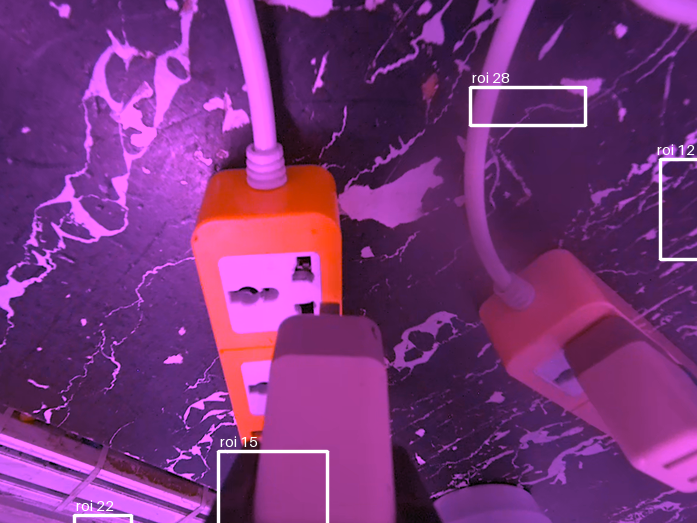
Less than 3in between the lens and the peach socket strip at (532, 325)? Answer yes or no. no
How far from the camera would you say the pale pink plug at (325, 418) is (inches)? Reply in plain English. It's 3in away.
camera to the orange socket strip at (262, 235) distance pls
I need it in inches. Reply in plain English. 5in or so.
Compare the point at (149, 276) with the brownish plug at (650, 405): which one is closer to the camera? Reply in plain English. It's the brownish plug at (650, 405).
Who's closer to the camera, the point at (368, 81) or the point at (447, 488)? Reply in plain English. Closer: the point at (368, 81)
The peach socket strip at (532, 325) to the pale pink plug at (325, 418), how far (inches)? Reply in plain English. Estimated: 5in.
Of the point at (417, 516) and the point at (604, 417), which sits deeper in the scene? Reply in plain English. The point at (604, 417), by depth.
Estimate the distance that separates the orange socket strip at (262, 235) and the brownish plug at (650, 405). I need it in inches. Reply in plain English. approx 5in
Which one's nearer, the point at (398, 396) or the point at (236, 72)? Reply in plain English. It looks like the point at (236, 72) is nearer.
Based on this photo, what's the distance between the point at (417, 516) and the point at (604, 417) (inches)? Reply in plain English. Around 4in, point to point.
